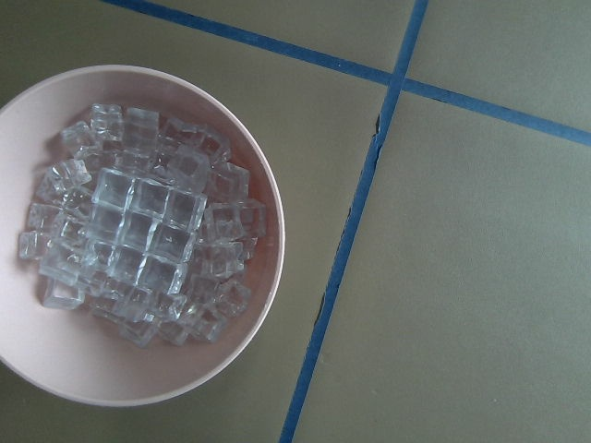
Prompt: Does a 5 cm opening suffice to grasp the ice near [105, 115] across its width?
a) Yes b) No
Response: a)

